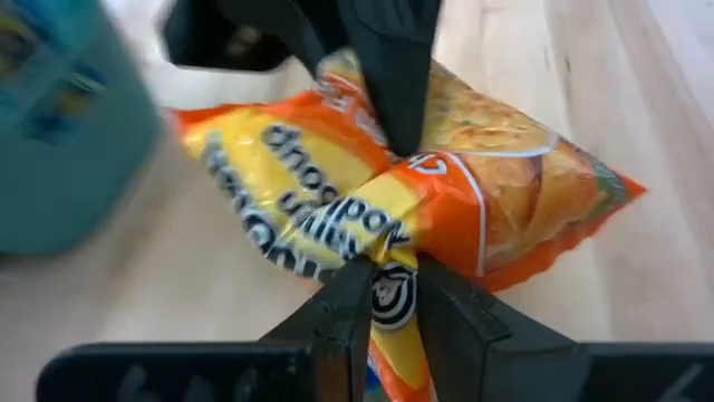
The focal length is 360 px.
Out of the wrapper at column 393, row 248 and the point at column 160, row 348, the one further from the camera is the wrapper at column 393, row 248.
The scene depth at the point at column 240, row 87 is 25 centimeters.
Between the point at column 277, row 250 and the point at column 650, row 120, the one more in the foreground is the point at column 277, row 250.
When the point at column 484, row 270 and the point at column 469, row 45 are compared by camera distance, the farther is the point at column 469, row 45.
The camera sees the point at column 291, row 377 at a depth of 4 centimeters.
Measured in 3D, the distance from the point at column 291, row 377 to the wrapper at column 393, row 248 is 6 centimeters.
